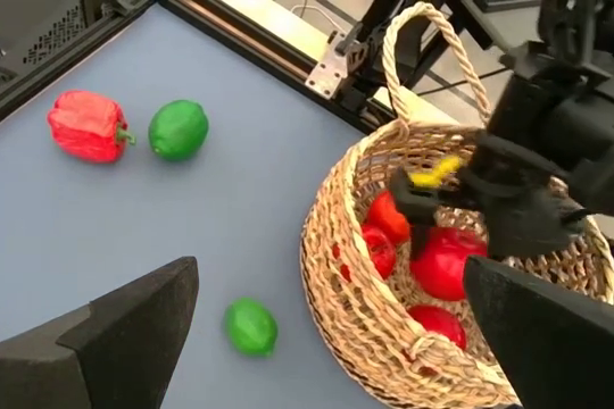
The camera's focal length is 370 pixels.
Is the gripper currently to the right of the basket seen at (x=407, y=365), so that it must move left? Reply YES or NO.
NO.
Report the horizontal and vertical correction that brings the gripper in line with the red pepper seen at (x=86, y=120). I need it in cm. Reply in plain English.
Pointing the fingers straight at the red pepper seen at (x=86, y=120) calls for a shift of 24.7 centimeters to the left and 0.8 centimeters up.
How big a vertical shift, in the end effector's frame, aims the gripper at the basket in cm? Reply in plain English.
For the arm to point straight at the basket, its up/down shift in the gripper's own frame is 18.0 centimeters down.
Please say if the red apple seen at (x=453, y=244) is on the left or right of the tool. Reply in plain English.
To line up with the red apple seen at (x=453, y=244), the gripper must shift right.
gripper pushed 20 centimeters where it points... still short of the red apple seen at (x=453, y=244)? Reply YES or NO.
YES.
